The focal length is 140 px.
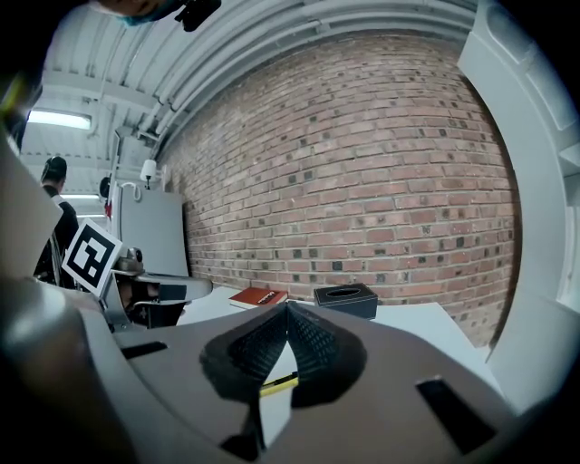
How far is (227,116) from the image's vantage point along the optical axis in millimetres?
792

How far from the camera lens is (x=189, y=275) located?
105.9 centimetres

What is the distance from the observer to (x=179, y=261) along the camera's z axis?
0.89 meters

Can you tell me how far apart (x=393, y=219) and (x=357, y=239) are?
6.31 inches

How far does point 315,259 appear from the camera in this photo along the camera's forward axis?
0.58 meters

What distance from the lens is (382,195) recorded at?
0.46 meters

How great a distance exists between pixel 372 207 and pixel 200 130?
59.14 inches

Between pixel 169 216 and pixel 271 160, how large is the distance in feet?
2.89

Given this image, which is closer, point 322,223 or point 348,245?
point 348,245

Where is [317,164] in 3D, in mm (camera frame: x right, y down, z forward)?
(118, -299, 557)

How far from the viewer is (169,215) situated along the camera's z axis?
2.772ft

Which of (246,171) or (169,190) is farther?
(169,190)

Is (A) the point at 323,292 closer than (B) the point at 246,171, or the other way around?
(A) the point at 323,292

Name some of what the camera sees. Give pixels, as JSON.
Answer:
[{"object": "knife", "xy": [279, 383]}]

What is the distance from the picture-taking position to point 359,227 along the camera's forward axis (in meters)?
0.50

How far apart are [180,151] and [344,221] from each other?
68.77 inches

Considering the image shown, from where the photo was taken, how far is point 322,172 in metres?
0.55

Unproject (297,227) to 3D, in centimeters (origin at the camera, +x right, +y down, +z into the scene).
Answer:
(3.2, -2.2, 61.1)
